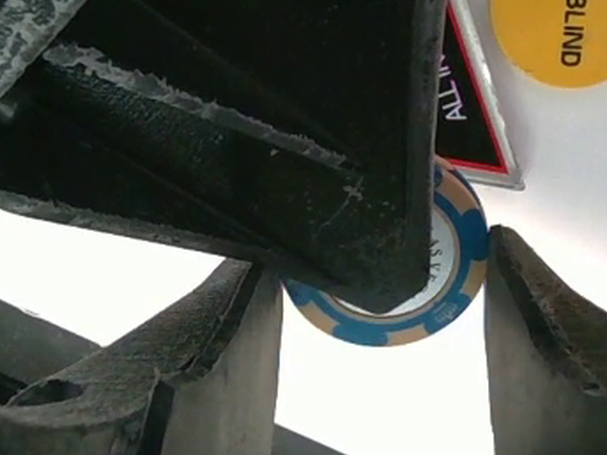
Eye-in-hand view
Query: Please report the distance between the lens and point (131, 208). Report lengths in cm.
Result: I'd say 10.5 centimetres.
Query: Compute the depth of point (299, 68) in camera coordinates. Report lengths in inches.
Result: 3.8 inches, roughly.
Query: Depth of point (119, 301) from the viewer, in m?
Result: It's about 0.248 metres away.
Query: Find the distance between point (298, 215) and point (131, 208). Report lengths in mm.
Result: I get 24 millimetres.
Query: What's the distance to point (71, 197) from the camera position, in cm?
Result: Estimated at 9.9 centimetres.
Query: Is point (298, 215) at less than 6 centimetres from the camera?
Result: No.
